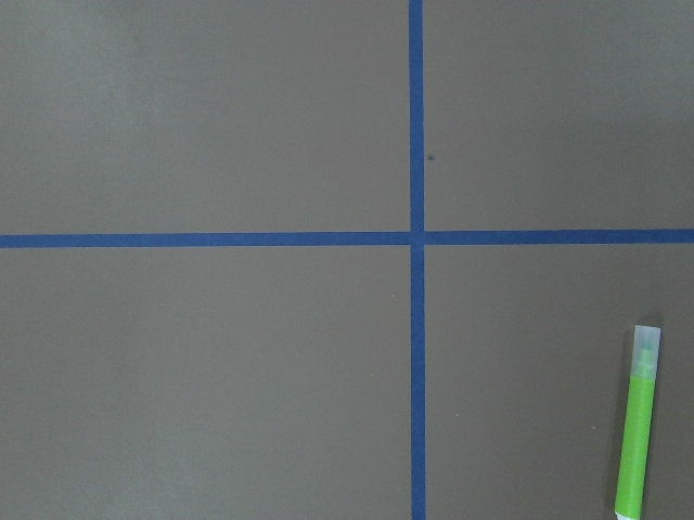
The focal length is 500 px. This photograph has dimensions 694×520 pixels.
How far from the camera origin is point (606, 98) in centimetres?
35.9

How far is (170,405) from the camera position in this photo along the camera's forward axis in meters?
0.37

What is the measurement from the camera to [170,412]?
374 mm

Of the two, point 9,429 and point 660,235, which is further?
point 9,429

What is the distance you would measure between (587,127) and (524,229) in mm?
85

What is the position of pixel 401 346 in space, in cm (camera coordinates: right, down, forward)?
(4.0, 6.1, 36.4)

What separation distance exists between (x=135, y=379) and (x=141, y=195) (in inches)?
5.45

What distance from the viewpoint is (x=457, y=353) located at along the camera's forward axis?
360mm

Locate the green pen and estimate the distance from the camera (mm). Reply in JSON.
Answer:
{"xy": [638, 436], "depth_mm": 346}

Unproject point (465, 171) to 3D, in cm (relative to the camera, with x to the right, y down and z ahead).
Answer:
(8.6, -6.5, 36.4)

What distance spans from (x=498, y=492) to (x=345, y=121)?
11.34 inches

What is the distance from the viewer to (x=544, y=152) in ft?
1.18

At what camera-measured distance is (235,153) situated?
1.230ft

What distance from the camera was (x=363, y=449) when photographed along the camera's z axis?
364mm

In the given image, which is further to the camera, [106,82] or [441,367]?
[106,82]

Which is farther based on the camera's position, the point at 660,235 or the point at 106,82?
the point at 106,82

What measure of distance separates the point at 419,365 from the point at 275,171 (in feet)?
0.58

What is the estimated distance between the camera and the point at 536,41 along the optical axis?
36.3 centimetres
